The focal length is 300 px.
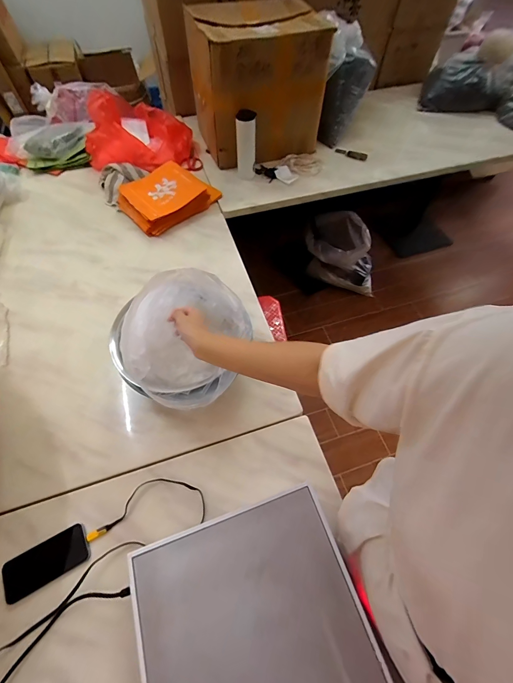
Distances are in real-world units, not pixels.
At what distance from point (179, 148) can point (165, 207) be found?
1.246 ft

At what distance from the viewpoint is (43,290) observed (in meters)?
0.905

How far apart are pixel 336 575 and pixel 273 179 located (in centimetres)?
123.2

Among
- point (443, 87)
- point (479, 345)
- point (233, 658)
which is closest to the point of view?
point (479, 345)

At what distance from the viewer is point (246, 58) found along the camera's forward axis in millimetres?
890

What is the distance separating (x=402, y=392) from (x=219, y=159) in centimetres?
127.4

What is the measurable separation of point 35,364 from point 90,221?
58.3cm

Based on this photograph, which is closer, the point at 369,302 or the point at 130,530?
the point at 130,530

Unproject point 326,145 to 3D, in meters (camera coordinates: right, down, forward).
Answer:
(0.311, -0.875, 1.334)

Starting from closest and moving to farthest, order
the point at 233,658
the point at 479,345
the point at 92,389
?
1. the point at 479,345
2. the point at 233,658
3. the point at 92,389

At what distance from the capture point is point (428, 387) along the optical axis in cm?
23.9

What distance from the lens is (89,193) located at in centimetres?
114.2

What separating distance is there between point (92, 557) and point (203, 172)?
4.204 feet

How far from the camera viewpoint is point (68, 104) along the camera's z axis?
1.495 meters

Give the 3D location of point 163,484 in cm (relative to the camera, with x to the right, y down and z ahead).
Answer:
(-19.9, 30.5, 63.7)

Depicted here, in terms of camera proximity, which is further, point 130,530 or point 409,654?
point 130,530

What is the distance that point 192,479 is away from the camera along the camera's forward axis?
25.10 inches

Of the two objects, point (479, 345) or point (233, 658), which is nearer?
point (479, 345)

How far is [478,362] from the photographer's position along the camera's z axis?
210mm

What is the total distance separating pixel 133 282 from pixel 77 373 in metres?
0.329

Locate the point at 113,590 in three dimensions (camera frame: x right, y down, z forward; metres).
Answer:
(-0.252, 0.438, 0.526)

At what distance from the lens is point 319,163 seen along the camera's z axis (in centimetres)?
125.1

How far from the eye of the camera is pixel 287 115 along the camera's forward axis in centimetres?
108.6
